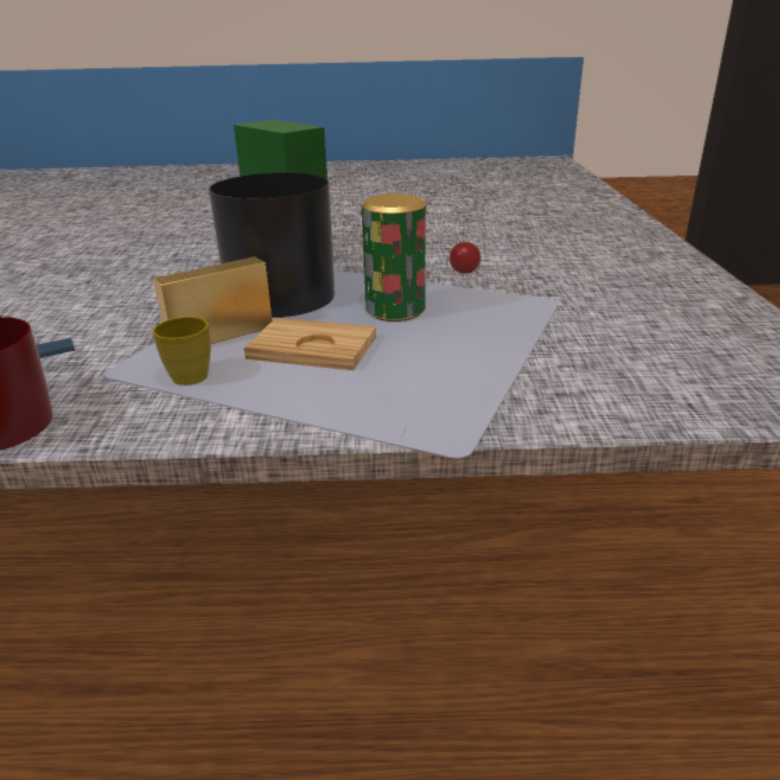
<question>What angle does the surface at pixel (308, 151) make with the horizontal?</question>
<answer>90 degrees</answer>
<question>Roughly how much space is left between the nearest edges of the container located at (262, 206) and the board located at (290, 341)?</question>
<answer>27 millimeters</answer>
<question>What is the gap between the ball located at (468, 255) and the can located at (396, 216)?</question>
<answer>101 millimeters</answer>
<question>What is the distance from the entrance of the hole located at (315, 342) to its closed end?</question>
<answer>6 millimeters</answer>
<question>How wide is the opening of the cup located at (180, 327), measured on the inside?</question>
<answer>44 millimeters</answer>
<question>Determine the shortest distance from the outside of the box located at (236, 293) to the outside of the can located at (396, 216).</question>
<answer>103 millimeters</answer>
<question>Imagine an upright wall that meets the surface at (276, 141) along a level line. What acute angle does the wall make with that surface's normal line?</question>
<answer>89 degrees</answer>
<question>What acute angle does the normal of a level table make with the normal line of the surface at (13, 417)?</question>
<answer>87 degrees</answer>
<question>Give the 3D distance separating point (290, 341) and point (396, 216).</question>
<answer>161 millimeters</answer>
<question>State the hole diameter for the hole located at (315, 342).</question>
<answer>38 millimeters</answer>
